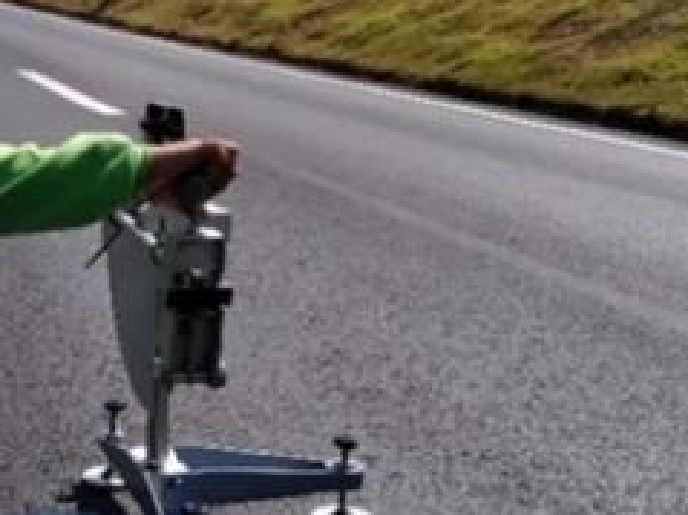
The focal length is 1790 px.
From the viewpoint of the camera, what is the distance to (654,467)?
5.05 metres

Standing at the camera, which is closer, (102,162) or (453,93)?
(102,162)

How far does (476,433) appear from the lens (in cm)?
532

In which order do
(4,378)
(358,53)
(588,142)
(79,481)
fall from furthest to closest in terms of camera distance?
1. (358,53)
2. (588,142)
3. (4,378)
4. (79,481)

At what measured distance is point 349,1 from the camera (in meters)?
30.0

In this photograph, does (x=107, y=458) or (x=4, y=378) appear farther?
(x=4, y=378)

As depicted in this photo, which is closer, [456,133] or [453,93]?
[456,133]

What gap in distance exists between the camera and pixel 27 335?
6494 mm

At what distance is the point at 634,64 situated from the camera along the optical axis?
18.8 m

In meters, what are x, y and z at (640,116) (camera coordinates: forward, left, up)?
(16.13, -2.61, 1.25)

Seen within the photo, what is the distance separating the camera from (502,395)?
18.9 ft

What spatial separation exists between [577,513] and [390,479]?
0.52 m

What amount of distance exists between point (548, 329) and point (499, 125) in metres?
8.78

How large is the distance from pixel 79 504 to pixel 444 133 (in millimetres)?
10236

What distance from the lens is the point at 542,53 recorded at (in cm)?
2082

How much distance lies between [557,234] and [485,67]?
1160 centimetres

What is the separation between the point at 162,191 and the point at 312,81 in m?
17.4

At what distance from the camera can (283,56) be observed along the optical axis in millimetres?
24978

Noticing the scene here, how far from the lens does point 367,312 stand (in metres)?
7.05

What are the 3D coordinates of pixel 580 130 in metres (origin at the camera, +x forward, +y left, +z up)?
(15.14, -1.96, 1.06)

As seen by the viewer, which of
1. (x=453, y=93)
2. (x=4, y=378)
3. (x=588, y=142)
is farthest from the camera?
(x=453, y=93)

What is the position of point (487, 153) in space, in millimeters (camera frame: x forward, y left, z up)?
(12999, -1028, 746)

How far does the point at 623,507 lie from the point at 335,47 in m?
21.0
